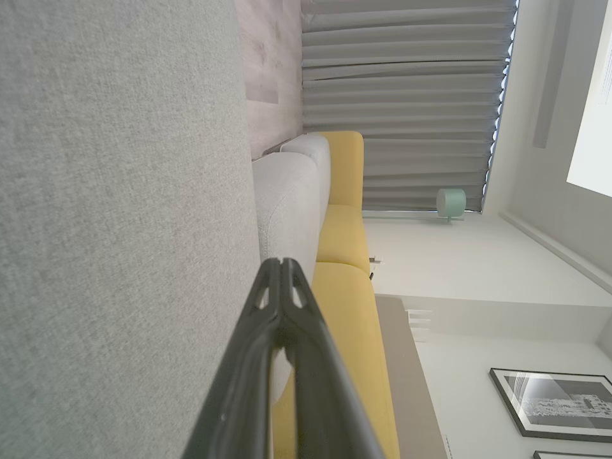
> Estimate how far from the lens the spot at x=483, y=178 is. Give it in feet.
Estimated at 11.8 ft.
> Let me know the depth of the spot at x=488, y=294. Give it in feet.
Maybe 6.8 ft.
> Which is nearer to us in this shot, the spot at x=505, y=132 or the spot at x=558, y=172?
The spot at x=558, y=172 is nearer the lens.
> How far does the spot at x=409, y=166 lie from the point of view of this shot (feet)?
Maybe 11.9 ft.
